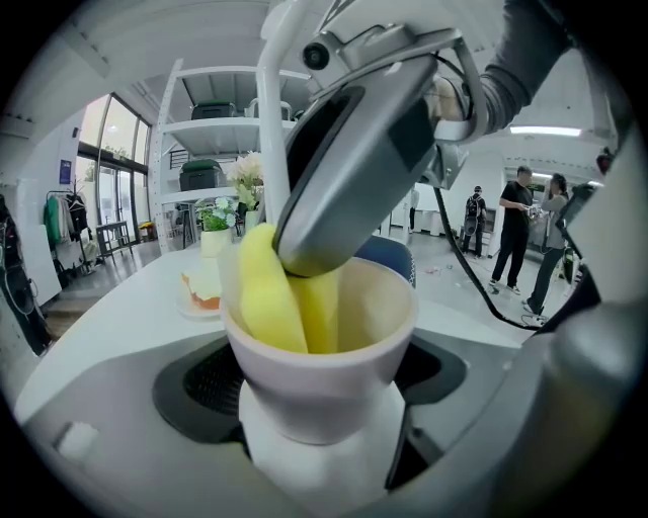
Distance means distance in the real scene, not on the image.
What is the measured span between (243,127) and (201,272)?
3.155 feet

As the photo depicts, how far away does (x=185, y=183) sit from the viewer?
73.6 centimetres

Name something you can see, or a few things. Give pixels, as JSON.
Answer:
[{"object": "cup", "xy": [319, 359]}]

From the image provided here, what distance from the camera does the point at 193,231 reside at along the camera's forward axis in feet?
3.822

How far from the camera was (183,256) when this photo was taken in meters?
0.413

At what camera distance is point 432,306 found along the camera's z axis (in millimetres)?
188

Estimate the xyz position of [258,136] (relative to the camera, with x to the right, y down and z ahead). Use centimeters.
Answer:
(-42.5, -83.3, 84.2)

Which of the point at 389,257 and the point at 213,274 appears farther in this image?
the point at 389,257

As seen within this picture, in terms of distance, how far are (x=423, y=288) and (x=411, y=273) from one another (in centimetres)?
168.6

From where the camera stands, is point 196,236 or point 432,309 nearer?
point 432,309

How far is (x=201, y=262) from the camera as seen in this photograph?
364 millimetres

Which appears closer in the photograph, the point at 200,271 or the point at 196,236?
the point at 200,271

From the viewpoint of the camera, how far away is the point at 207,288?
6.97 inches

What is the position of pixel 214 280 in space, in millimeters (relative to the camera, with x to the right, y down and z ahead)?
(-159, 35, 199)

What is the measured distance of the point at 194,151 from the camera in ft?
2.844

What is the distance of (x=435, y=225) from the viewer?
352.2 centimetres

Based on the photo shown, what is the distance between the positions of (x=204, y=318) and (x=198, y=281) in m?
0.063

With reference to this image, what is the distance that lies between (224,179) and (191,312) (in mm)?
1108
